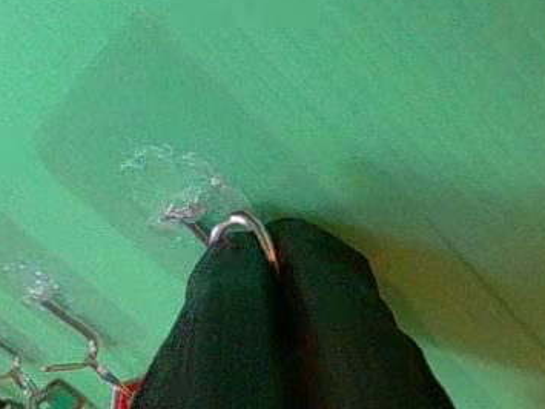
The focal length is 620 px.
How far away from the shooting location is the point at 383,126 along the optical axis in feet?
0.246

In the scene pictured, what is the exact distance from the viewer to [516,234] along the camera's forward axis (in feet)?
0.260

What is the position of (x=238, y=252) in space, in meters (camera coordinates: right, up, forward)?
(-0.005, -0.007, 0.093)

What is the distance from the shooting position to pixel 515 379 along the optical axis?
10.3 cm

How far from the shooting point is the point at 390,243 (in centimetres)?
9.0

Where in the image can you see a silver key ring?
[244,232]

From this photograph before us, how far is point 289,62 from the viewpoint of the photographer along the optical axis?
7.4cm

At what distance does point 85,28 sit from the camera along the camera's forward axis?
0.083 metres

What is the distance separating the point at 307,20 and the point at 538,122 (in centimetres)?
2.7

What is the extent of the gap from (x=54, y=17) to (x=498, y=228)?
6.6 cm

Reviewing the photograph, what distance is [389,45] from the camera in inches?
2.61

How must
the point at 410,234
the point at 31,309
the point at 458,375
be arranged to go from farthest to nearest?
the point at 31,309 → the point at 458,375 → the point at 410,234

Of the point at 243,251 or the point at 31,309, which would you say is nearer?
the point at 243,251

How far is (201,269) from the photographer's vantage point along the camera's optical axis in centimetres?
9.3

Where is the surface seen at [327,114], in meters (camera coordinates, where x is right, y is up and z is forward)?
(0.007, 0.011, 0.077)

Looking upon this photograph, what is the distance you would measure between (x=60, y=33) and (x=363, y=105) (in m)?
0.045

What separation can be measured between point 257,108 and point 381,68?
1.9 cm
